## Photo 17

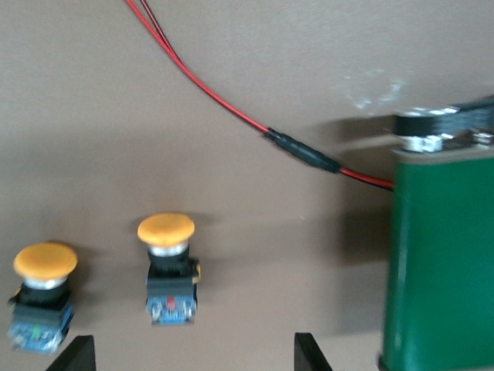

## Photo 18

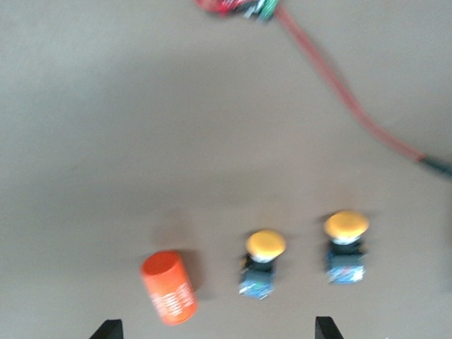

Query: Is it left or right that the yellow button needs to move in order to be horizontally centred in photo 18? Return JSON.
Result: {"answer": "left"}
